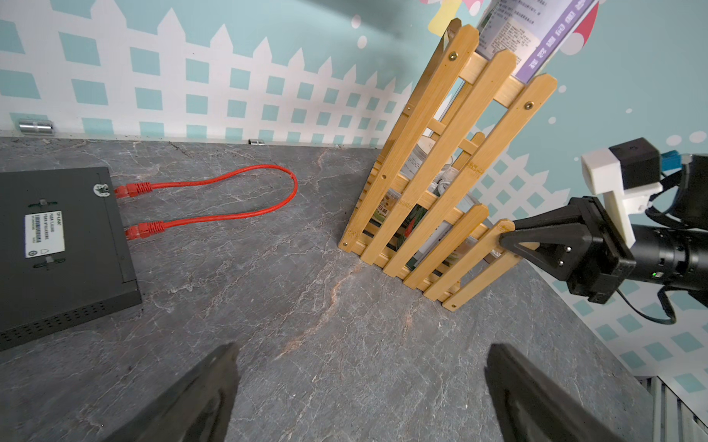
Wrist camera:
### depth from camera for the shelf at (462, 187)
Answer in inches.
11.3in

### Are the camera and the counter at (265, 311) separated by more than 20in? Reply YES or NO.
NO

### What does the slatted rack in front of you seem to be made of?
The slatted rack seems to be made of light-coloured wood.

### closer one? point (591, 215) / point (468, 324)
point (591, 215)

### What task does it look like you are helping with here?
It looks like a cable-handling task, connecting or unplugging a cord on a black electronic box.

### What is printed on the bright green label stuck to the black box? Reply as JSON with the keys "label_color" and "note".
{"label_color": "white", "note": "The label on the black box is white, not green, and its small print is too hard to read."}

### So how far away from us is point (547, 146) in this picture? Answer in inches.
24.3in

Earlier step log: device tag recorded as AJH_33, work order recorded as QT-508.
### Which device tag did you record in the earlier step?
The device tag recorded earlier was AJH_33.

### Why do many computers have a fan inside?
A fan moves air through the computer to carry heat away from parts such as the processor.

